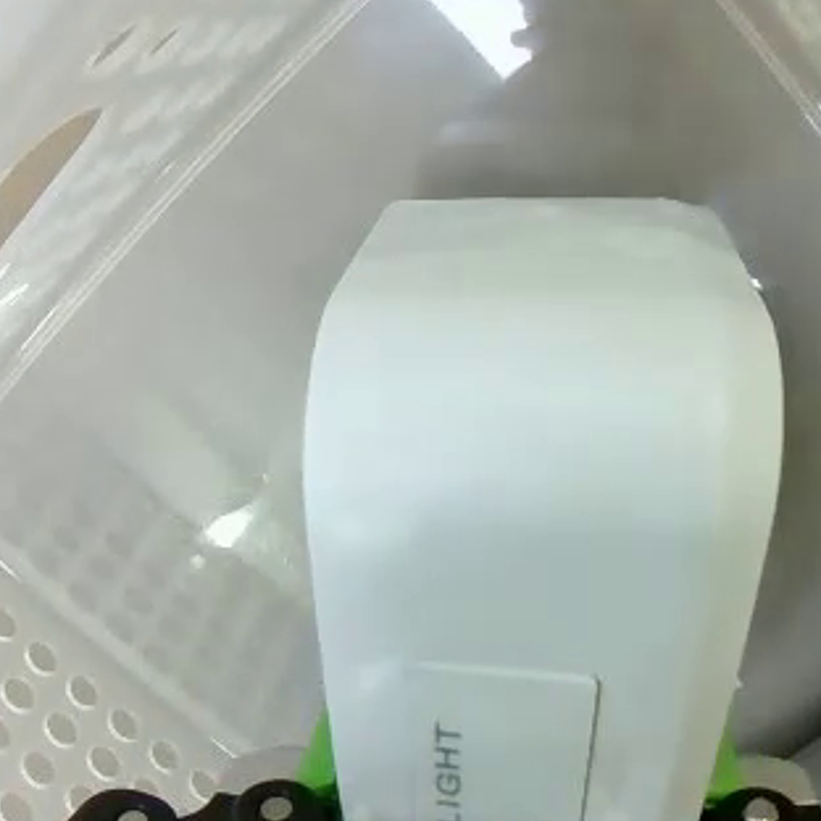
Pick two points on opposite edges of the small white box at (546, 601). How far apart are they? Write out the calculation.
Actual span ≈ 4.3 cm
Endpoints: (317, 601), (753, 601)
Span in pixels = 753 - 317 = 436 px
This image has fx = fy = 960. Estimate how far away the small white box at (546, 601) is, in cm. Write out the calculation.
Depth = focal length * actual span / span in pixels = 960 * 4.3 / 436 = 9.5 cm
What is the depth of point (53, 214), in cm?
12.7
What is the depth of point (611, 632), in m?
0.09
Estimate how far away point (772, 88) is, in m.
0.14
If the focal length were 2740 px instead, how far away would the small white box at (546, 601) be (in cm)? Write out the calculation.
Depth = focal length * actual span / span in pixels = 2740 * 4.3 / 436 = 27.0 cm
